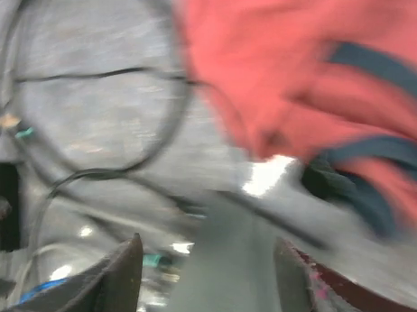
how far is the switch @ (227, 286) in front of gripper along the direction its pointing
Use cm. Roughly is fine. approx. 4 cm
In order to align with the switch @ (227, 286), should the arm translate left or right? right
